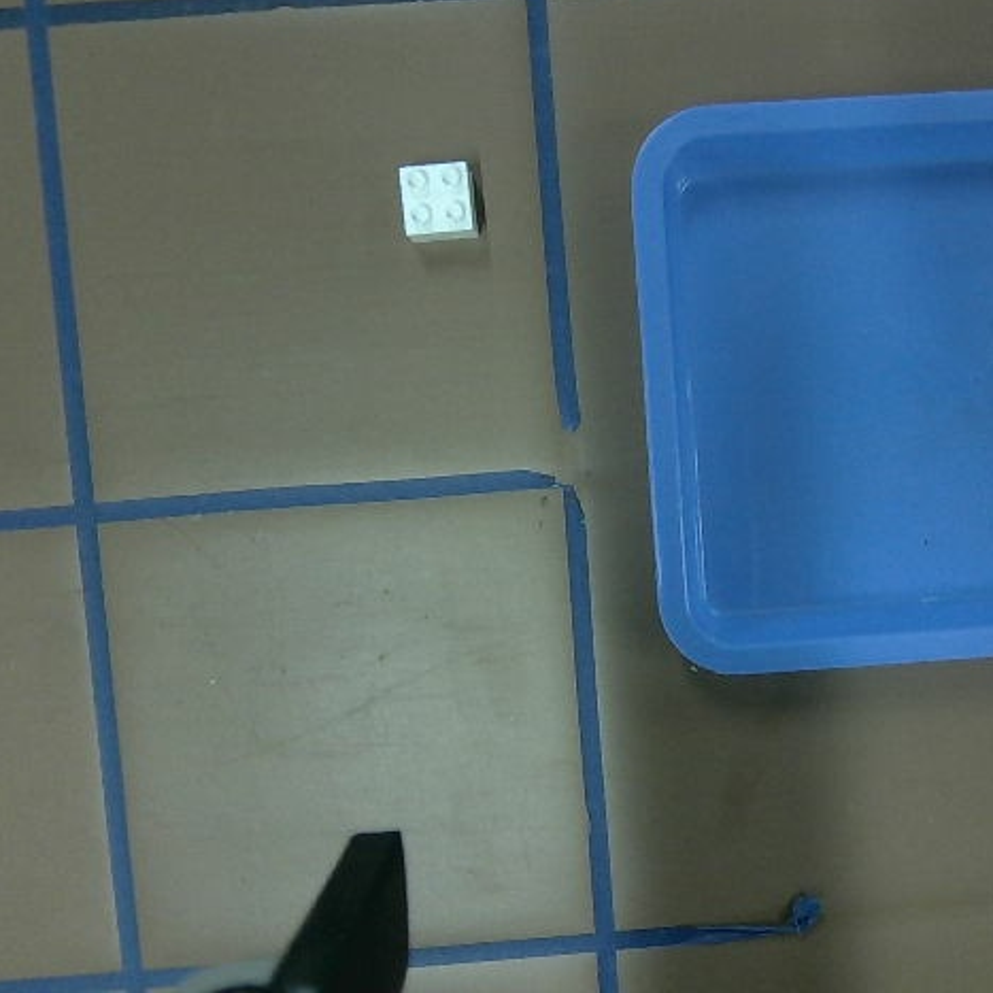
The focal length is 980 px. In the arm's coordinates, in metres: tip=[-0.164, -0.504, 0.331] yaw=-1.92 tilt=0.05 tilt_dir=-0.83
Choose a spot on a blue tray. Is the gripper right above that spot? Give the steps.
Blue tray: pixel (977, 343)
Spot straight below the gripper: (643, 561)
Offset right in the picture: about 0.168 m
Offset up in the picture: about 0.108 m
Picture right, in the arm's axes = (cos(yaw), sin(yaw)) = (cos(-1.92), sin(-1.92)) = (-0.342, -0.940)
Picture up, in the arm's axes = (-sin(yaw), cos(yaw)) = (0.940, -0.342)
Move = offset right * picture right + offset up * picture up = 0.168 * (-0.342, -0.940) + 0.108 * (0.940, -0.342) = (0.044, -0.195) m
Target = tip + move = (-0.164, -0.504) + (0.044, -0.195) = (-0.120, -0.699) m
Length of the move = sqrt(0.044^2 + (-0.195)^2) = 0.200 m
Lined up (within 0.02 m)? 0.200 >= 0.02, so no
